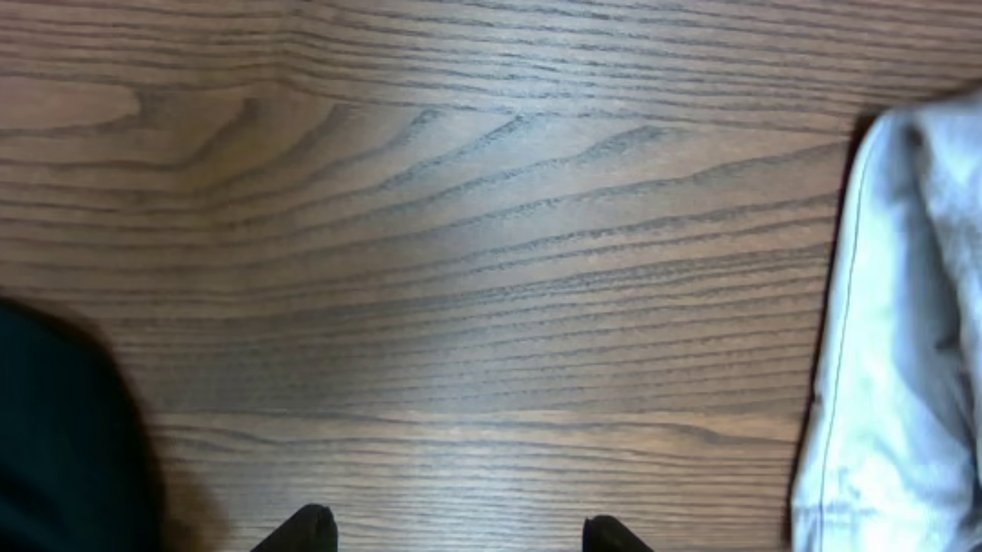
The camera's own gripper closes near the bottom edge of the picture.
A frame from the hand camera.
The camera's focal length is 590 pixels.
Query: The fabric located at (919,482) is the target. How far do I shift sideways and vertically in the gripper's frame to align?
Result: 21.9 cm right, 11.7 cm down
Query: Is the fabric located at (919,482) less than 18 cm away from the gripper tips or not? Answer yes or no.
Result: No
